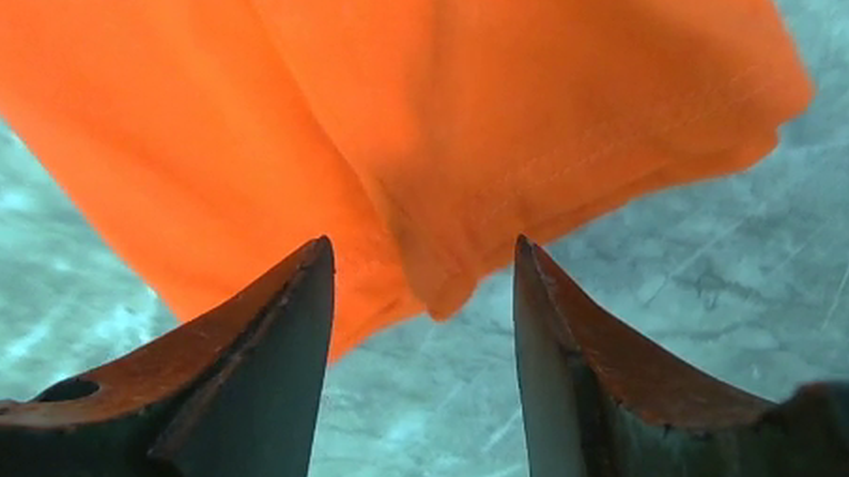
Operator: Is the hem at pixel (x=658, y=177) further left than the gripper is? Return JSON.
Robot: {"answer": false}
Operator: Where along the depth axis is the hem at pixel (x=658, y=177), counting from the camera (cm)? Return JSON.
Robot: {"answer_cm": 20.7}
